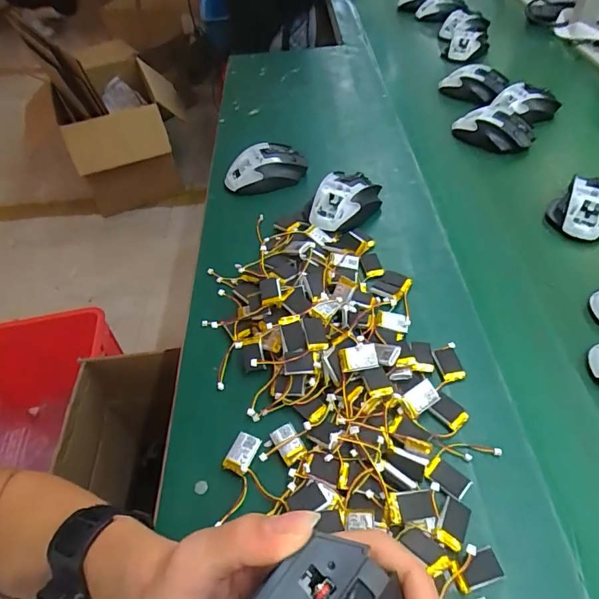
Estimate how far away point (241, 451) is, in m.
0.36
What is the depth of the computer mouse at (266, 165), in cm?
62.0
